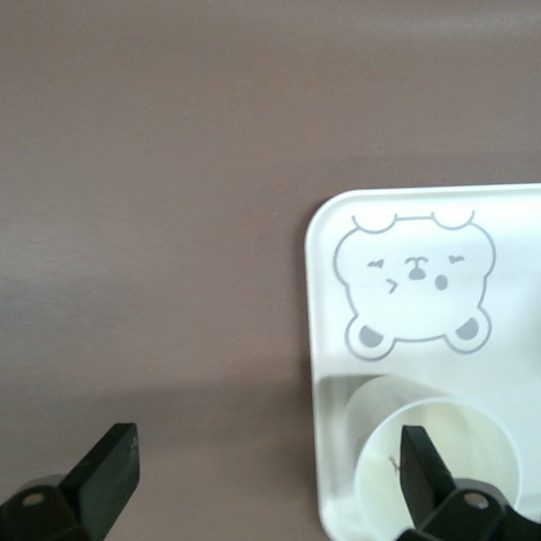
### side-to-side offset of the tray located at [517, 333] from fingertips
(in centimetres)
15.1 centimeters to the right

### Project the fingertip-to-tray vector onto the approach axis: how long is it (centimetres)?
12.2 centimeters

